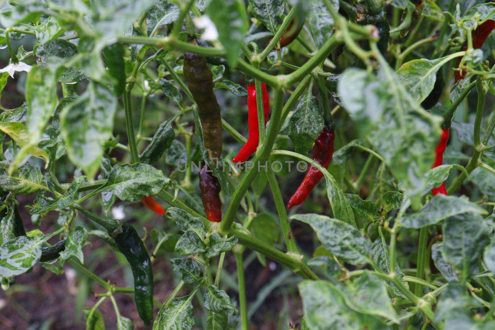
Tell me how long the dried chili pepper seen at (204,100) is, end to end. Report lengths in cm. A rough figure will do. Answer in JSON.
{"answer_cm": 8}
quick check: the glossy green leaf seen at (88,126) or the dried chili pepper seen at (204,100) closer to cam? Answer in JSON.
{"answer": "glossy green leaf"}
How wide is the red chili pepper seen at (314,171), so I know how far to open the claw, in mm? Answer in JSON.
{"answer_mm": 12}
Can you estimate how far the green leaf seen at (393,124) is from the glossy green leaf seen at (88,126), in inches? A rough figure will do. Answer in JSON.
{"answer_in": 6}
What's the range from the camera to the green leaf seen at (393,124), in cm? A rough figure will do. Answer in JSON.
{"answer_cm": 30}
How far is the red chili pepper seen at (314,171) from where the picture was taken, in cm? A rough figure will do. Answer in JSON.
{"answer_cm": 48}
